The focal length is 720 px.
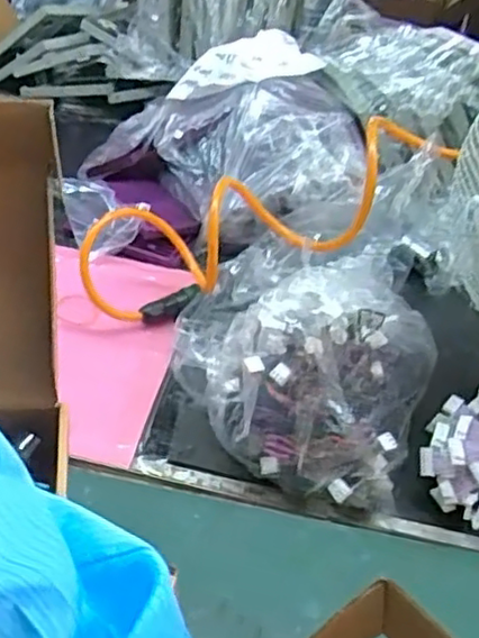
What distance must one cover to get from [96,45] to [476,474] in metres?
0.814

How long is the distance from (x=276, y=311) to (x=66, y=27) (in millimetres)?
764

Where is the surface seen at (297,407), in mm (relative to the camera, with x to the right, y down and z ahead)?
(40, 67, 555)

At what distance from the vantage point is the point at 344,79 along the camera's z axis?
895 mm

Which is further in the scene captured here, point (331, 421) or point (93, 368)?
point (93, 368)

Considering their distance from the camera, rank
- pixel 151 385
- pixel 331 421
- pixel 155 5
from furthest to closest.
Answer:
pixel 155 5 → pixel 151 385 → pixel 331 421

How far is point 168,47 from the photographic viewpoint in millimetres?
1000

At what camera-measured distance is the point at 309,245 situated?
0.716 meters

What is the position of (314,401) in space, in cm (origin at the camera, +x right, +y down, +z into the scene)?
(5.3, 6.2, 55.4)

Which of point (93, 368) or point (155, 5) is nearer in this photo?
point (93, 368)

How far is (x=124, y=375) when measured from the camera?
711 millimetres

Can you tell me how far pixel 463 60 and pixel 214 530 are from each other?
1.927 feet

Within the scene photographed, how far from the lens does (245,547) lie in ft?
1.748

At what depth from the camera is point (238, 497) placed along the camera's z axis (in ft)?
1.895

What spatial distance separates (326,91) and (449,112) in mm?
143

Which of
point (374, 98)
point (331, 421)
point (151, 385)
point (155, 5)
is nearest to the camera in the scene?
point (331, 421)

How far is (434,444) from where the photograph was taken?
583mm

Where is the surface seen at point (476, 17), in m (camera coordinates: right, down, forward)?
(0.322, -0.421, 1.075)

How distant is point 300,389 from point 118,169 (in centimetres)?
47.3

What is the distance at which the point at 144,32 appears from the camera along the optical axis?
104.5cm

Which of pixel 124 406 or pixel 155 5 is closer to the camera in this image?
pixel 124 406

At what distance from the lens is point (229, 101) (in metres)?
0.825

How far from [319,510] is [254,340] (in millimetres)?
141
